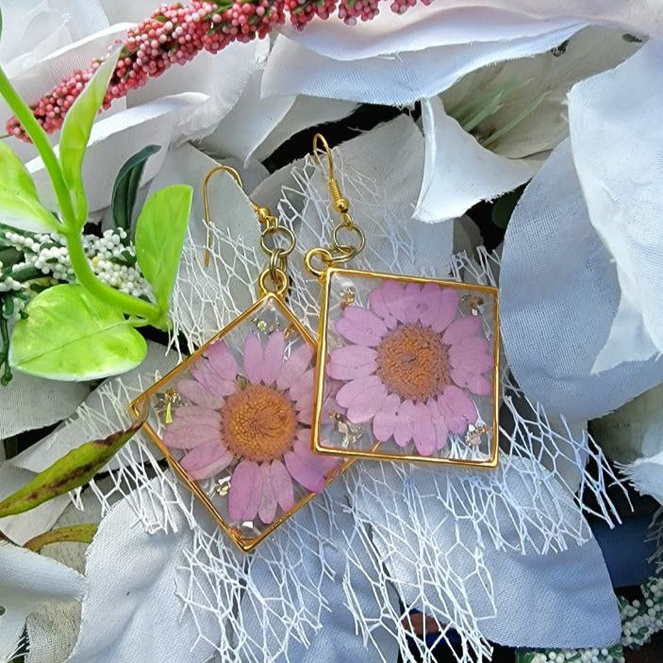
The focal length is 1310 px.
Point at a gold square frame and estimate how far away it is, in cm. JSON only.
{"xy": [176, 466], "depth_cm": 19.5}
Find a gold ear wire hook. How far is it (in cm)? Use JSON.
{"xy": [256, 208], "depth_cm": 20.5}
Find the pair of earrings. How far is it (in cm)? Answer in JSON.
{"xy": [327, 383], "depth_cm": 19.4}
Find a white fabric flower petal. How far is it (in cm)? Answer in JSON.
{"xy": [392, 67], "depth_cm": 17.9}
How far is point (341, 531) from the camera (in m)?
0.197
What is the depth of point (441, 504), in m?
0.195
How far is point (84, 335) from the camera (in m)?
0.185
